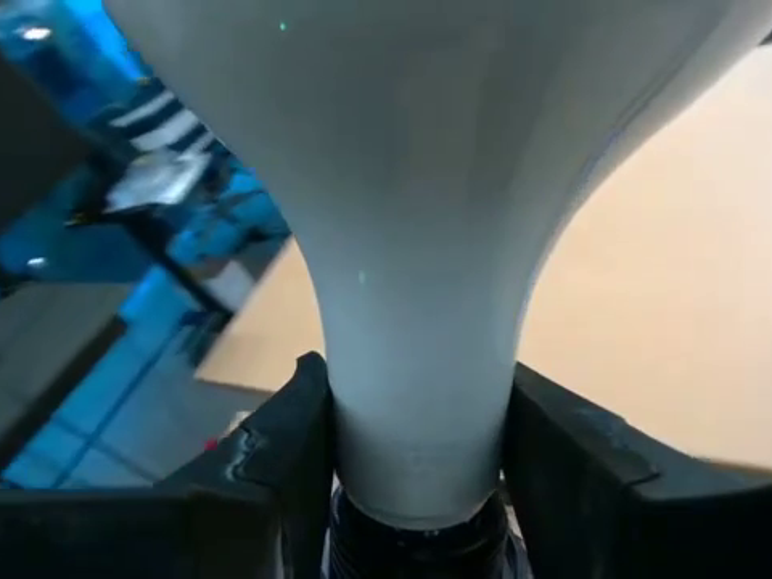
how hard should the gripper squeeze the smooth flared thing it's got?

gently, it may be fragile

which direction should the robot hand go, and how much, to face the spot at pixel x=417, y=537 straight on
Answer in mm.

2 mm to the left and 18 mm down

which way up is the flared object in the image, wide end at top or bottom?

Its wide end is at the top of the image.

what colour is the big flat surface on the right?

light tan

